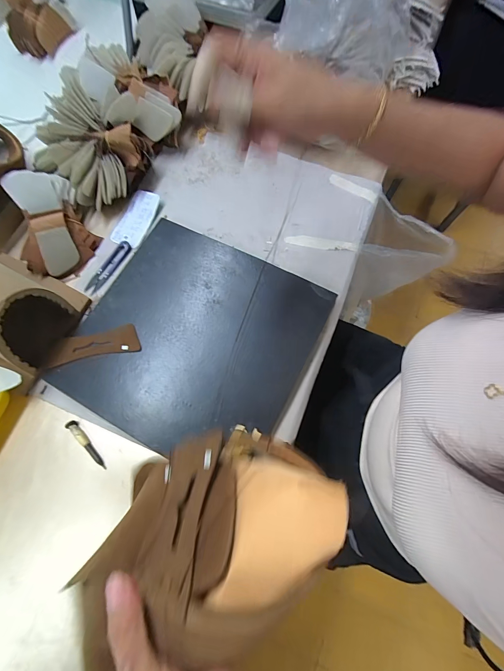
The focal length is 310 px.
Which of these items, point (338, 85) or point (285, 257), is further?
point (285, 257)

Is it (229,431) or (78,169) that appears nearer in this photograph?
(229,431)

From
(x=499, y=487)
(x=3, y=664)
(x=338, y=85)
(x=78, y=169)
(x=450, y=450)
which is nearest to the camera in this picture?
(x=499, y=487)

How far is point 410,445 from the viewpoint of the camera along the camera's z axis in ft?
0.79

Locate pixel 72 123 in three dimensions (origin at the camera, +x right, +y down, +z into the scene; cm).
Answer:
(-28.1, -33.2, 48.5)

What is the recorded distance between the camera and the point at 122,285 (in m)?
0.46

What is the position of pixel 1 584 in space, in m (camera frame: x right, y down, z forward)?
(-0.302, 0.300, 0.359)

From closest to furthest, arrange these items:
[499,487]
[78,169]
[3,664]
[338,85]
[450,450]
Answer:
[499,487] → [450,450] → [338,85] → [3,664] → [78,169]

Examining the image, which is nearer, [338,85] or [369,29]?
[338,85]

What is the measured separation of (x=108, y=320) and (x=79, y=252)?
13.5 centimetres

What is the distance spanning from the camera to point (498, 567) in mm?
175

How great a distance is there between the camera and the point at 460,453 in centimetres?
20.3

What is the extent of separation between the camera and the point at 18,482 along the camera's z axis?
40.1 cm

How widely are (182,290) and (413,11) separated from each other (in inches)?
25.64

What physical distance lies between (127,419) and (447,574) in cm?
35.8

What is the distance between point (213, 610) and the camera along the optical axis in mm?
183

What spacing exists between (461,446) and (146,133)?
0.62m

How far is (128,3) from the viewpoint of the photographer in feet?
1.83

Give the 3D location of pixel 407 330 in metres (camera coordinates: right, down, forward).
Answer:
(0.580, -0.017, 1.176)

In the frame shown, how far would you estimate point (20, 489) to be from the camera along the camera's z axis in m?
0.40

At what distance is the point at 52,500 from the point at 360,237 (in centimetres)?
58.2

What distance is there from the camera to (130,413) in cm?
40.5

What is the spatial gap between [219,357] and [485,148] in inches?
14.45
